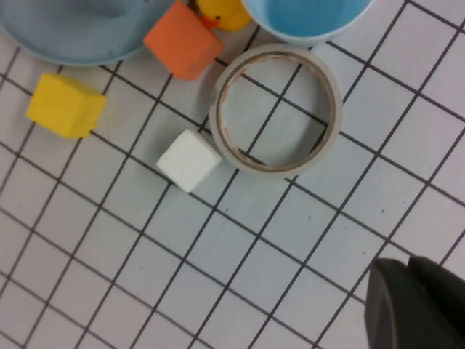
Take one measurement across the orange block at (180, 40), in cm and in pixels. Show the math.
Real span ≈ 4.5 cm
Endpoints: (160, 20), (207, 66)
Span in pixels = √((207 − 160)² + (66 − 20)²) = 66 px
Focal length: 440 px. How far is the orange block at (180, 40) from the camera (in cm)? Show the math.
Depth = focal length × real span ÷ span in pixels = 440 × 4.5 ÷ 66 = 30.0 cm
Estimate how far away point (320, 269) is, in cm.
33.1
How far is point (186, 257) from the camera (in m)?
0.350
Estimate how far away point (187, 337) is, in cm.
35.6
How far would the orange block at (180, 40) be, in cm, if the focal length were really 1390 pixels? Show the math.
Depth = focal length × real span ÷ span in pixels = 1390 × 4.5 ÷ 66 = 94.8 cm
